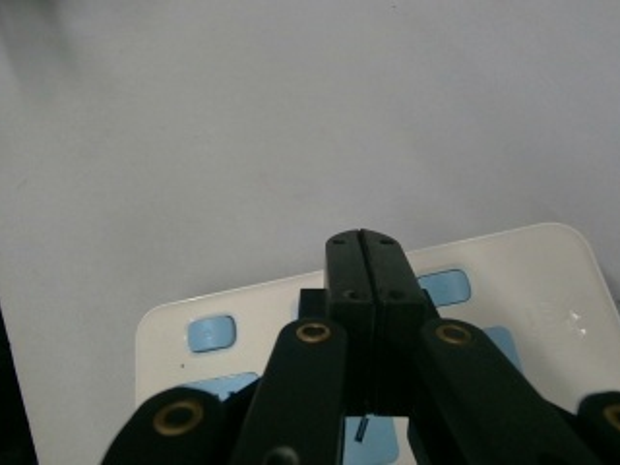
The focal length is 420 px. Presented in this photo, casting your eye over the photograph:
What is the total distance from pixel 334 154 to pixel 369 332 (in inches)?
5.47

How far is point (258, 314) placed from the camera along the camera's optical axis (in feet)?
0.51

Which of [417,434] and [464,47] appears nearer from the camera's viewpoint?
[417,434]

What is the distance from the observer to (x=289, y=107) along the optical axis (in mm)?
217

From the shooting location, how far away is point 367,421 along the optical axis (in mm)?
131

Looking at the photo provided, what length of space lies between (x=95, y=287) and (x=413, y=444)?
18.7 cm

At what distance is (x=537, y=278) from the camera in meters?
0.14

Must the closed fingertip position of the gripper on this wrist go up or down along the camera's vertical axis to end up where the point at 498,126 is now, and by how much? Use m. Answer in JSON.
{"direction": "up", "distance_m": 0.053}

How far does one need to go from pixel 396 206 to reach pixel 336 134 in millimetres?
48

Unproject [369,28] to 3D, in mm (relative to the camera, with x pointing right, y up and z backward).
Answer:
(31, 108, -221)

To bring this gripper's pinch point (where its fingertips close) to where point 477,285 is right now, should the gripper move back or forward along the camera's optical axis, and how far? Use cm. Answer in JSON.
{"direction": "forward", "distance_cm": 2.7}

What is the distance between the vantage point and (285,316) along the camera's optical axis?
15.0cm

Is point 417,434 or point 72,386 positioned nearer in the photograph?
point 417,434

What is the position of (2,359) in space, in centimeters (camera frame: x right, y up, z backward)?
(-23.1, -9.6, -31.8)

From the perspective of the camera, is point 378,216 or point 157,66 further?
point 157,66

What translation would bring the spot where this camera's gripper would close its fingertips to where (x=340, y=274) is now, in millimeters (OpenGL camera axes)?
(-4, -2, 28)

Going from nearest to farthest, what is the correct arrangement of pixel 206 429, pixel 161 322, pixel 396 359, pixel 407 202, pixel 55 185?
pixel 206 429
pixel 396 359
pixel 161 322
pixel 407 202
pixel 55 185

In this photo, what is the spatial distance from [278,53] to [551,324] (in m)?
0.19

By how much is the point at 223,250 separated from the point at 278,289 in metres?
0.05

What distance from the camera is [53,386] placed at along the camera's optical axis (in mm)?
197

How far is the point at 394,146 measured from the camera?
0.20 meters

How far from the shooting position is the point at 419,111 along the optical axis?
0.20 meters

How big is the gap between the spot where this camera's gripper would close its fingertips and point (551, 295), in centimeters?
7.1

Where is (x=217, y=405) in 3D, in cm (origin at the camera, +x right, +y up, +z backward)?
(-1.2, -2.3, -5.7)

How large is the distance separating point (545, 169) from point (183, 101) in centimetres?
18.6

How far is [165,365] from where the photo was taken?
0.16 metres

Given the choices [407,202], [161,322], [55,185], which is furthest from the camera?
[55,185]
